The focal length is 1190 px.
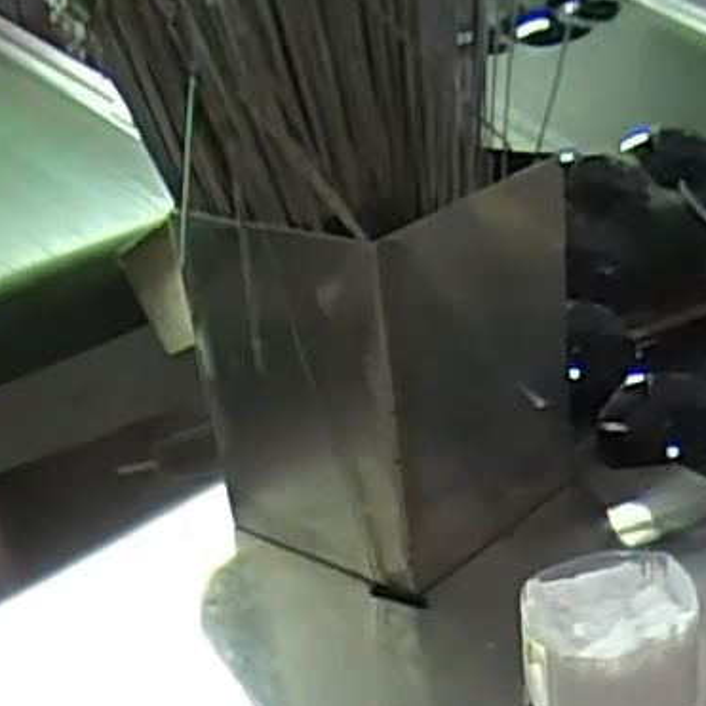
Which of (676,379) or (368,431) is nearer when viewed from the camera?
(368,431)

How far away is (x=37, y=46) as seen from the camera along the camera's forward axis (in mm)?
1058

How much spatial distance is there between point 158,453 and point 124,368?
62 mm

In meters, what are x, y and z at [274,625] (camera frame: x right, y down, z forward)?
(-0.042, 0.147, 0.633)

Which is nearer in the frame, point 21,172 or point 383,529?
point 383,529

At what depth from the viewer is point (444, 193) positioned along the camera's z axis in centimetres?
66.4

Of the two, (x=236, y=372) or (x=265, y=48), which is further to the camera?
(x=236, y=372)

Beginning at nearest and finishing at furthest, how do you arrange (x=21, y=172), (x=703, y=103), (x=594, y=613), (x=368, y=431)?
(x=594, y=613) → (x=368, y=431) → (x=21, y=172) → (x=703, y=103)

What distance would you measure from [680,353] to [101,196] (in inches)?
15.72

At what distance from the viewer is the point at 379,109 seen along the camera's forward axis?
624 millimetres

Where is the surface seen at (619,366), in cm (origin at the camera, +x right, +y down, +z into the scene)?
(17.2, 1.0, 78.2)

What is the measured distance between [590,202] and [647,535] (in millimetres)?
259

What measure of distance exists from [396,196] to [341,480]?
16.2cm

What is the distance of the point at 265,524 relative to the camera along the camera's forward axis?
71.4cm

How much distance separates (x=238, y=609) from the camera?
25.56 inches

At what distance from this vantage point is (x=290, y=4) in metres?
0.554

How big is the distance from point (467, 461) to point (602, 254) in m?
0.209

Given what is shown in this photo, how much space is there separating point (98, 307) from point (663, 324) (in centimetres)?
37.2

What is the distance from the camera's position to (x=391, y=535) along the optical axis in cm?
64.8

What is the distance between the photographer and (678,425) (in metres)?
0.738

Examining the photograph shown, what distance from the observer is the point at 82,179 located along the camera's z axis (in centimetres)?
85.0

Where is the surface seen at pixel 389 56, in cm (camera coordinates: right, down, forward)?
(1.8, -14.4, 62.5)

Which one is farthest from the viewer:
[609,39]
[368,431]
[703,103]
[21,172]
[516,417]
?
[609,39]
